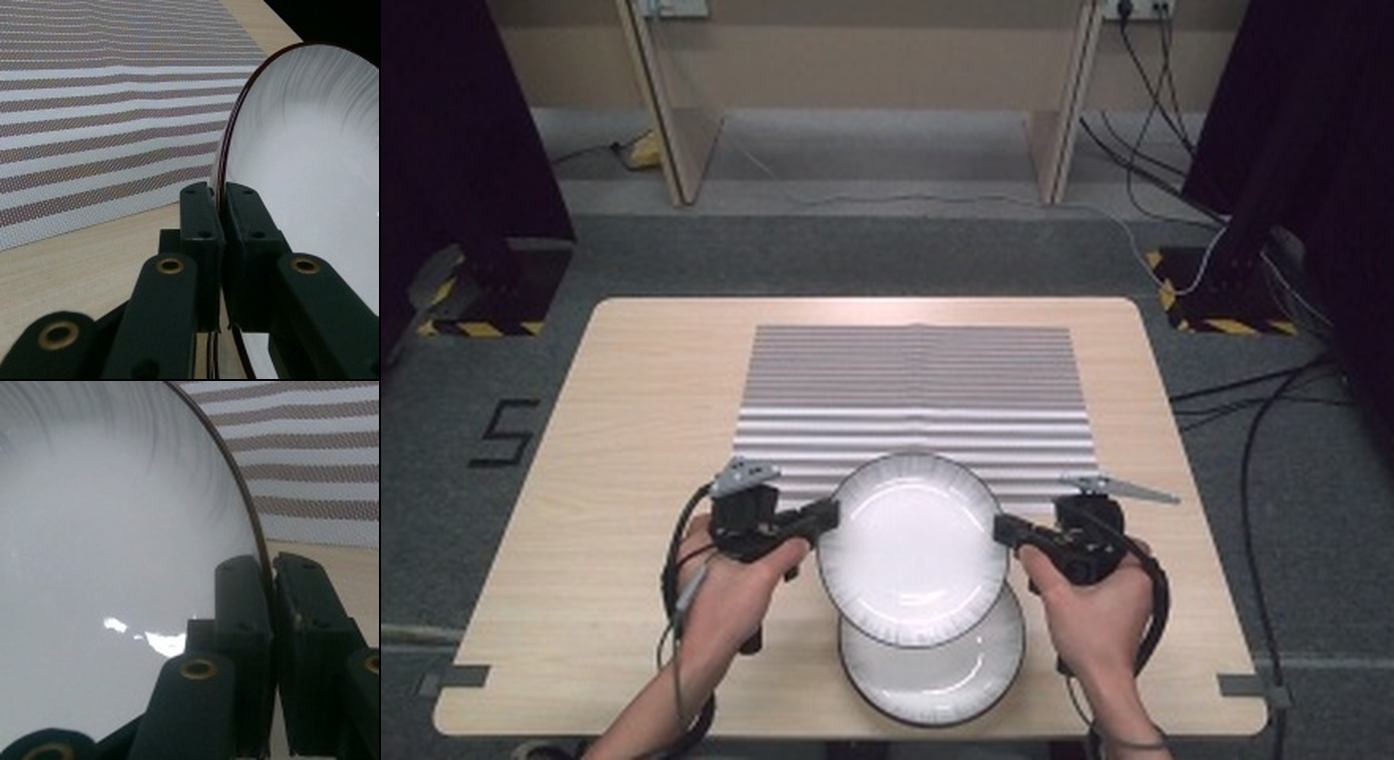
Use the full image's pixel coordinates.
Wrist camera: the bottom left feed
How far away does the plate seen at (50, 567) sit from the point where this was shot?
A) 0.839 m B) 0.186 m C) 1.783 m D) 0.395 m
B
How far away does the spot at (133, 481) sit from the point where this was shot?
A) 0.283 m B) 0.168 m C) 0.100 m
B
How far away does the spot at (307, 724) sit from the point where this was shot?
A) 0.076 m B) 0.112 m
A
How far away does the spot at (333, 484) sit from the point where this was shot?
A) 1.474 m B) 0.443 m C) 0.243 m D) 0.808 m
C
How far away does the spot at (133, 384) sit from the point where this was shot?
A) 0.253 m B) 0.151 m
B
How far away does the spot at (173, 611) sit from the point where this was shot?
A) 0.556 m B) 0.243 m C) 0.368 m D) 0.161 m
D
